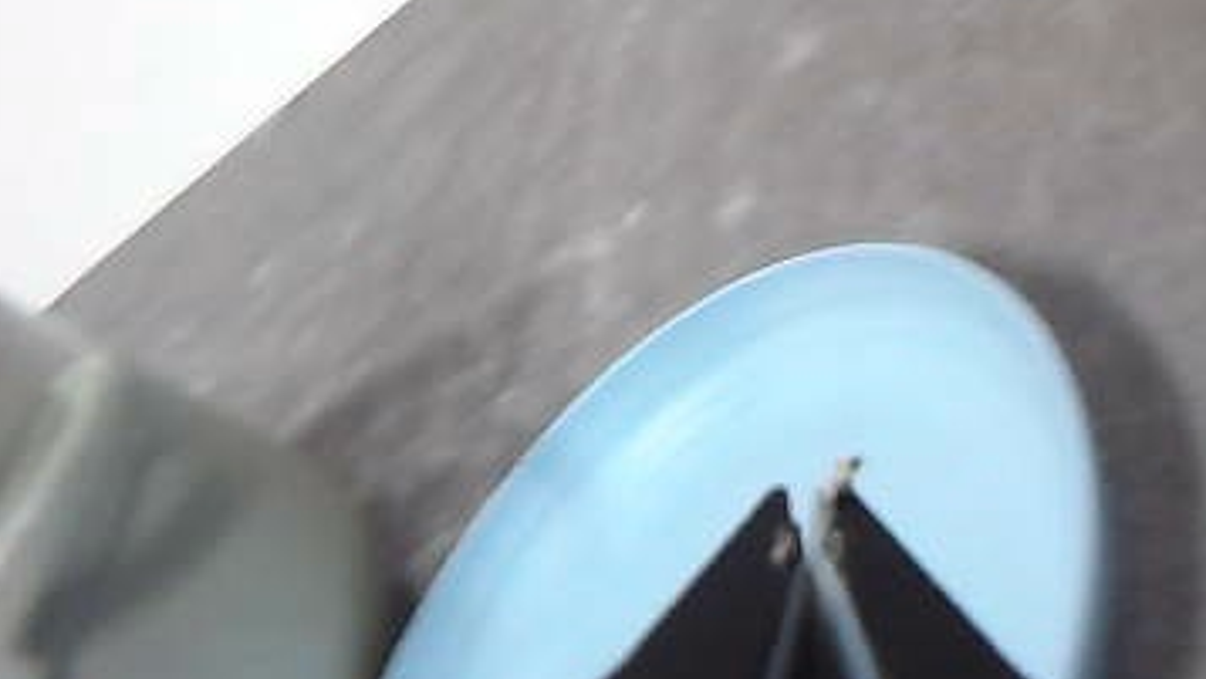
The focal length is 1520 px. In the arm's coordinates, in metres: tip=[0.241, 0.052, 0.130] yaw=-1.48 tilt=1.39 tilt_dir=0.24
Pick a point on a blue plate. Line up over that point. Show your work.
Blue plate: at (893, 356)
Spot straight below the gripper: below the picture
Gap right in the picture ~ -0.058 m
Gap up in the picture ~ 0.166 m
Picture right, in the arm's axes = (cos(yaw), sin(yaw)) = (cos(-1.48), sin(-1.48)) = (0.091, -0.996)
Picture up, in the arm's axes = (-sin(yaw), cos(yaw)) = (0.996, 0.091)
Move = gap right * picture right + gap up * picture up = -0.058 * (0.091, -0.996) + 0.166 * (0.996, 0.091) = (0.160, 0.073) m
New position = tip + move = (0.241, 0.052) + (0.160, 0.073) = (0.401, 0.125) m
Distance to move = sqrt(0.160**2 + 0.073**2) = 0.176 m
Lined up before the move (within 0.02 m)? 0.176 >= 0.02, so no
